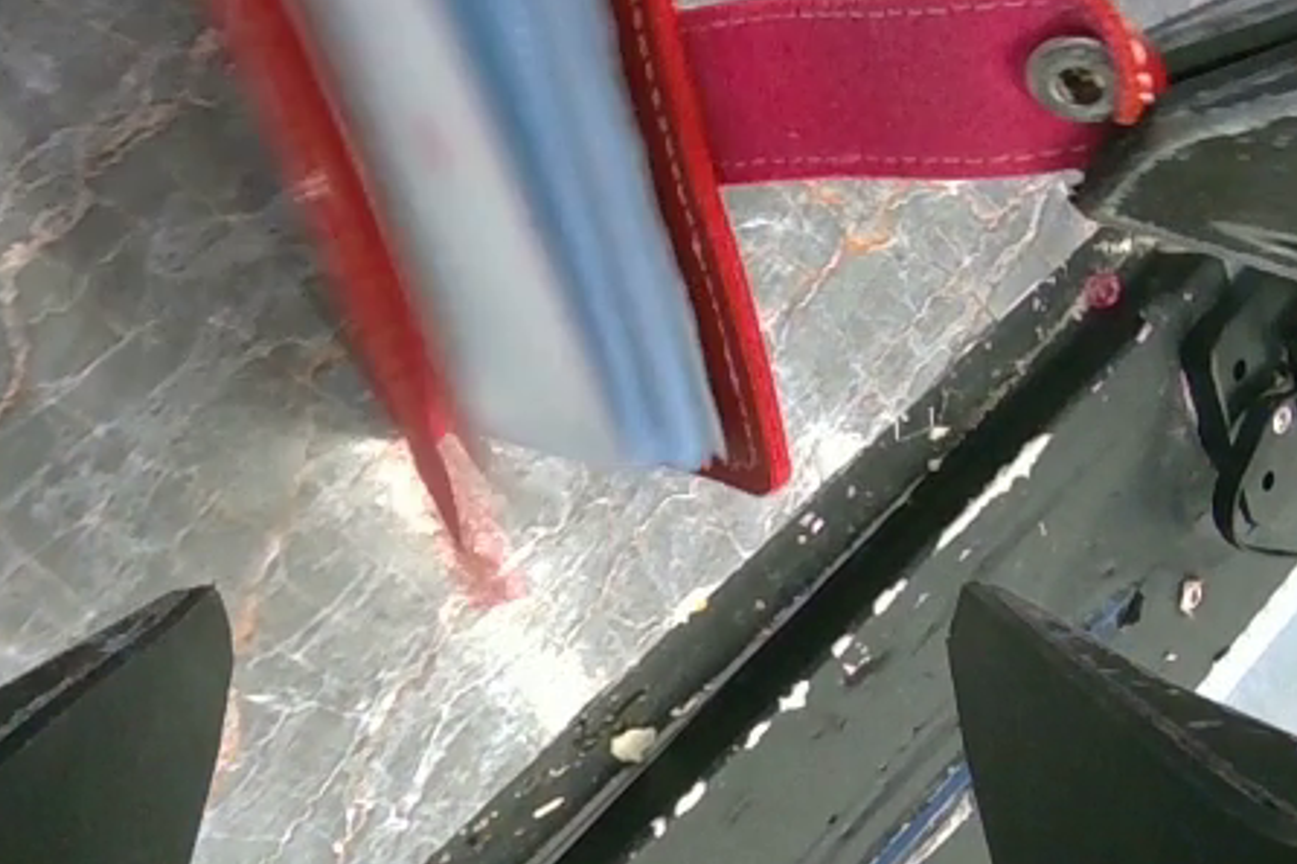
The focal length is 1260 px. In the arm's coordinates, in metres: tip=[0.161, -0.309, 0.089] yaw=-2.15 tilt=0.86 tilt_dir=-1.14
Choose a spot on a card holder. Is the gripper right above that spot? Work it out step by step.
Card holder: pixel (818, 82)
Where the gripper would land: (344, 500)
Gap right in the picture: about 0.012 m
Gap up in the picture: about 0.060 m
Picture right, in the arm's axes = (cos(yaw), sin(yaw)) = (cos(-2.15), sin(-2.15)) = (-0.547, -0.837)
Picture up, in the arm's axes = (-sin(yaw), cos(yaw)) = (0.837, -0.547)
Move = gap right * picture right + gap up * picture up = 0.012 * (-0.547, -0.837) + 0.060 * (0.837, -0.547) = (0.044, -0.043) m
Target = tip + move = (0.161, -0.309) + (0.044, -0.043) = (0.205, -0.352) m
Distance to move = sqrt(0.044^2 + (-0.043)^2) = 0.062 m
Lined up (within 0.02 m)? 0.062 >= 0.02, so no
